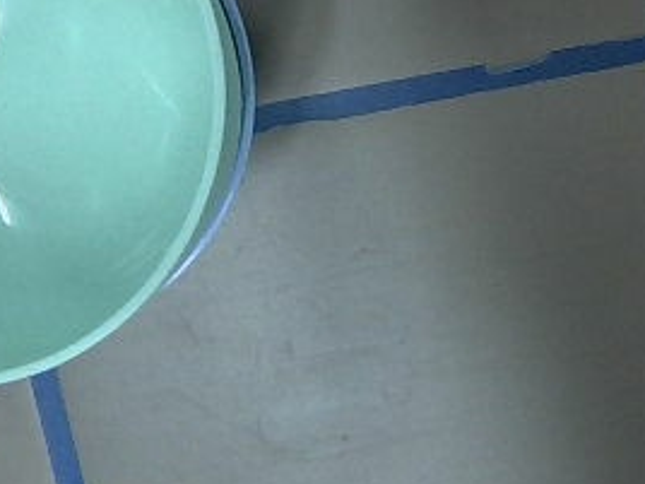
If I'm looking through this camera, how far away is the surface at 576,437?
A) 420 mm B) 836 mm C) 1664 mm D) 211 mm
A
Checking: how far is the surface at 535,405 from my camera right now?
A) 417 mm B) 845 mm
A
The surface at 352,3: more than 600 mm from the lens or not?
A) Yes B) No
B
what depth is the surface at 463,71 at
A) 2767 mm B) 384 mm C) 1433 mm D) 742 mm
B
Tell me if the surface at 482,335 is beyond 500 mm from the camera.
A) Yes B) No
B
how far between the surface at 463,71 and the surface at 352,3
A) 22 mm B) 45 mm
B
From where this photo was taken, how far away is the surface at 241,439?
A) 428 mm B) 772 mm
A
